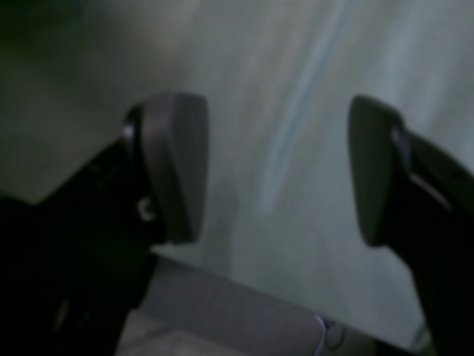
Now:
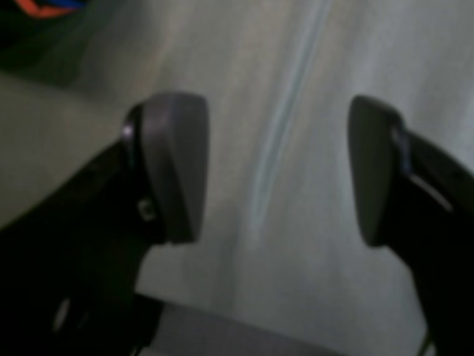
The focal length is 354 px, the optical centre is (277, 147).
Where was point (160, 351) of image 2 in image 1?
[147, 313]
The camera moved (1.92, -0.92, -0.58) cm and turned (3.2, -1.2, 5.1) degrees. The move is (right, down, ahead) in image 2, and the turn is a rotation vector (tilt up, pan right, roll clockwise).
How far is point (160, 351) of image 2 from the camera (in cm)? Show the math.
Same point in image 1: (147, 313)
Lens distortion: small
Without the rotation = (147, 313) rotated by (-3.2, 1.2, -5.1) degrees = (168, 347)
Shift in x = 168 - 160 = 8 px, too small to triangulate
Depth ~ 88.7 cm
